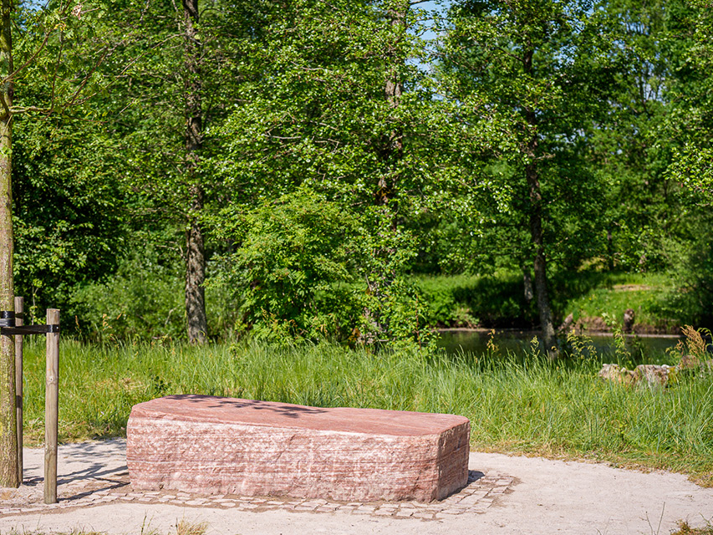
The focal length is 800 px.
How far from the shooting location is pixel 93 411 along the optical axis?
8.61 meters

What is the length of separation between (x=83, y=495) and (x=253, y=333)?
214 inches

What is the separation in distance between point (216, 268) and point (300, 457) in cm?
896

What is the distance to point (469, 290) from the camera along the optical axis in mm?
30461

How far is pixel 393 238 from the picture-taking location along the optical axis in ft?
38.1

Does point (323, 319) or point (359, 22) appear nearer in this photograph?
point (323, 319)

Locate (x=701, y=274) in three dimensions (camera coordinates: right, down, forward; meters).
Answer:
(9.48, 0.20, 22.91)

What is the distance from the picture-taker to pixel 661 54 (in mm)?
30873

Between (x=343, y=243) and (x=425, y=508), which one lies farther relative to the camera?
(x=343, y=243)

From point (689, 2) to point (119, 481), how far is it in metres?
13.9

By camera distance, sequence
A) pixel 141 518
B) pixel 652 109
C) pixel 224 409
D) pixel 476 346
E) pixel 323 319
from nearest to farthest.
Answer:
1. pixel 141 518
2. pixel 224 409
3. pixel 323 319
4. pixel 476 346
5. pixel 652 109

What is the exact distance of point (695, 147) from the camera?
14.4 metres

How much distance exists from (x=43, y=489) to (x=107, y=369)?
4.15 meters

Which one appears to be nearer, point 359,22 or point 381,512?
point 381,512

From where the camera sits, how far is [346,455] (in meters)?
5.50

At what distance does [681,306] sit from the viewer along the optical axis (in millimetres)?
24418

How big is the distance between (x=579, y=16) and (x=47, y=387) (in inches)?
592

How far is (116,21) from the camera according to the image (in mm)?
13082

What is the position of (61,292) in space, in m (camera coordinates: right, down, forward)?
(-5.33, 0.46, 14.12)

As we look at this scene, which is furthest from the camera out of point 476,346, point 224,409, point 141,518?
point 476,346

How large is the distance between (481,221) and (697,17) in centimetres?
752

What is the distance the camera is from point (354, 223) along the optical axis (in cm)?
1150

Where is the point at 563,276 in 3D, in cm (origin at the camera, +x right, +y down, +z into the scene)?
(766, 33, 3046)
